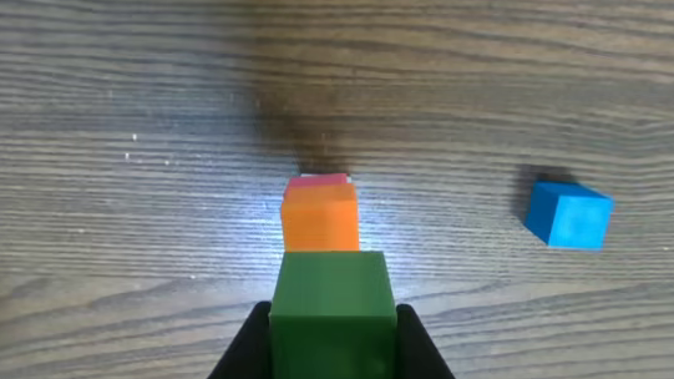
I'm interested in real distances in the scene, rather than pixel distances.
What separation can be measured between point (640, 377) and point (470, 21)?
236 millimetres

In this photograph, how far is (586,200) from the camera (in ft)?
0.625

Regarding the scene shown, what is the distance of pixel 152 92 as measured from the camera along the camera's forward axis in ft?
0.661

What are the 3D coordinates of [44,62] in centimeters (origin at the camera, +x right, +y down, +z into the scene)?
(-14.3, -6.2, 19.7)

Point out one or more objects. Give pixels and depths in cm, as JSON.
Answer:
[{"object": "green cube", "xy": [332, 326], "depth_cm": 8.7}, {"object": "blue cube", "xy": [568, 213], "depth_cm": 19.2}, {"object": "desk", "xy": [81, 111], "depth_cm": 20.3}, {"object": "red cube", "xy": [317, 180], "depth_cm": 17.5}, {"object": "orange cube", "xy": [320, 218], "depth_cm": 14.3}]

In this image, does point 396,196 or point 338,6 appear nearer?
point 338,6

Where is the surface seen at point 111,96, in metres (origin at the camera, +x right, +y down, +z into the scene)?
(-0.112, -0.046, 0.201)

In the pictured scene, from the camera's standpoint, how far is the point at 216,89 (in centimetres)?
20.2

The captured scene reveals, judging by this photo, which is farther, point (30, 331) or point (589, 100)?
point (30, 331)

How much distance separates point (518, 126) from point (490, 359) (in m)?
0.139

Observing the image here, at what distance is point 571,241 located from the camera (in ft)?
0.642

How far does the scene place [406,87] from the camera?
20.3 centimetres

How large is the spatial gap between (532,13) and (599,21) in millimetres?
33

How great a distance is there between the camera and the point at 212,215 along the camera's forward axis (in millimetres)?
217

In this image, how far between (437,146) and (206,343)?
0.174 metres

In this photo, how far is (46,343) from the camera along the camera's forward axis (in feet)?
0.771

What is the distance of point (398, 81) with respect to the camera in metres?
0.202
